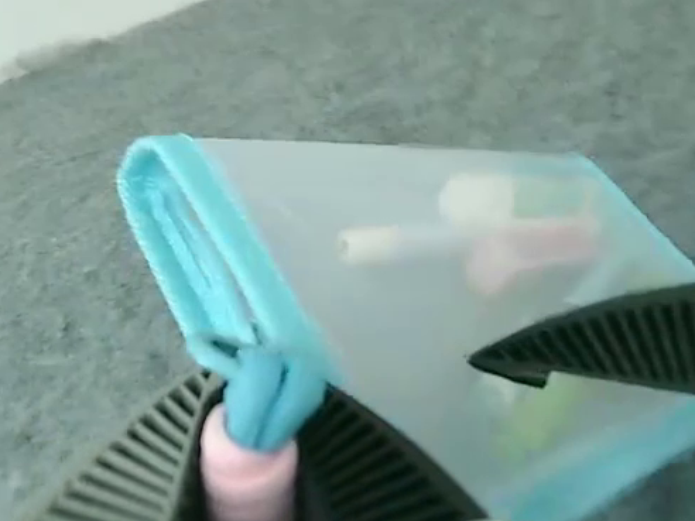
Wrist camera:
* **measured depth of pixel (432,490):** 87 millimeters
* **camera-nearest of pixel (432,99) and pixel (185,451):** Pixel (185,451)
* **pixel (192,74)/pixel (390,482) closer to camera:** Pixel (390,482)
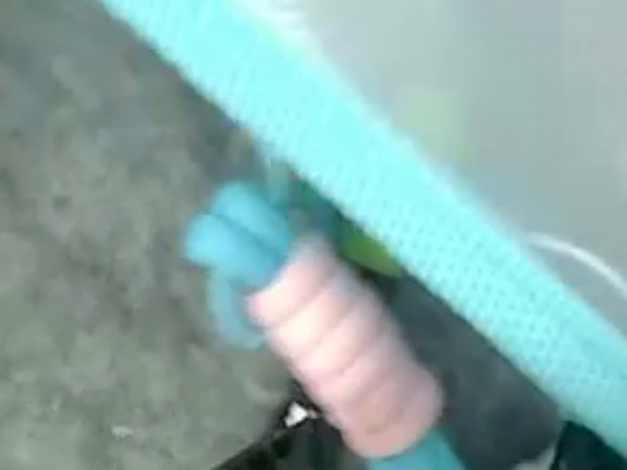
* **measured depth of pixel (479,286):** 120 millimeters
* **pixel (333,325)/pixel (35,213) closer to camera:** Pixel (333,325)
